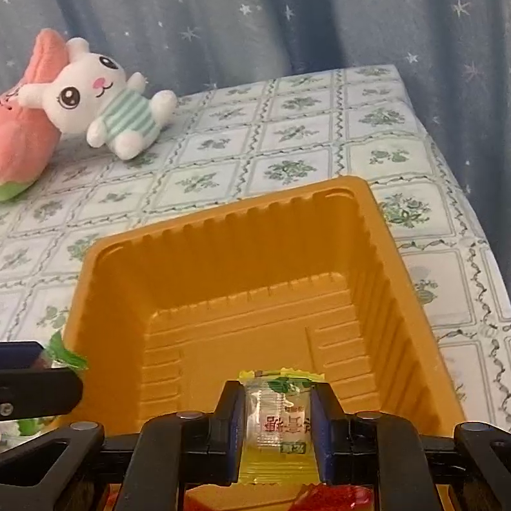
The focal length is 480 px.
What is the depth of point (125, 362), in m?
0.323
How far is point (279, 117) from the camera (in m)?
0.587
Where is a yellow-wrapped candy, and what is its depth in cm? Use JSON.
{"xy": [279, 416], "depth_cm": 12.4}
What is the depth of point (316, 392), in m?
0.123
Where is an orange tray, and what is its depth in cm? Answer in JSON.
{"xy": [382, 245], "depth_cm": 28.3}
